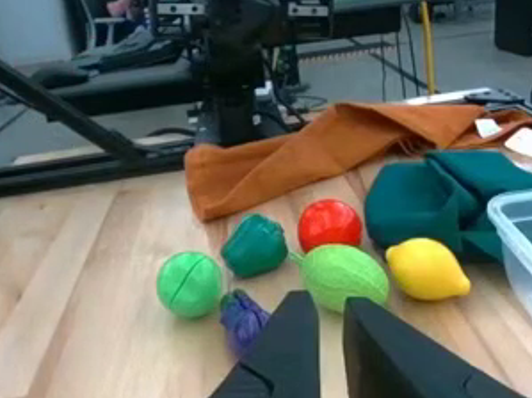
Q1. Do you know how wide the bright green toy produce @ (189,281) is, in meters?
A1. 0.047 m.

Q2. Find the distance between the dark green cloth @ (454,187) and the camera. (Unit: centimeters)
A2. 45.6 cm.

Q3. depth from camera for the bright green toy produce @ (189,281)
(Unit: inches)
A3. 16.5 in.

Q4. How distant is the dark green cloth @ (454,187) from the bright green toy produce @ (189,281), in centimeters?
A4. 22.0 cm.

